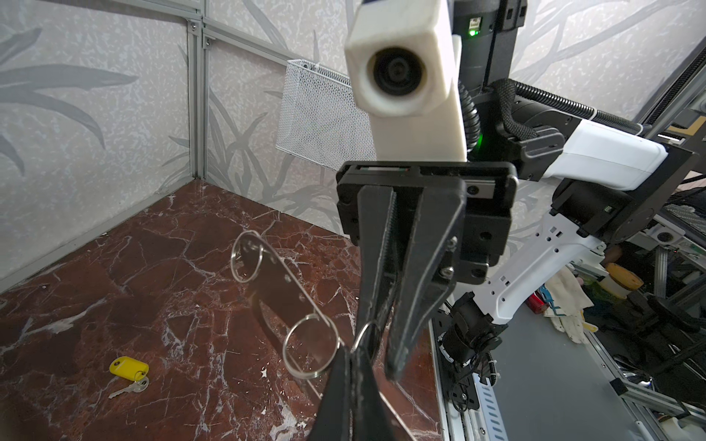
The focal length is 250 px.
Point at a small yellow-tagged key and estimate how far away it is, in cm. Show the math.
Position in the image: (126, 366)
Edges: (112, 362), (146, 375)
Size in pixels = sqrt((146 - 112)^2 + (375 - 362)^2) = 36 px
True size: about 5.1 cm
Depth = focal length * true size / size in pixels = 250 * 5.1 / 36 = 35.4 cm
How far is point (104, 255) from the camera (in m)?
0.456
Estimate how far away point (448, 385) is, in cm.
47.8
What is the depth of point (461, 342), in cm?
47.6
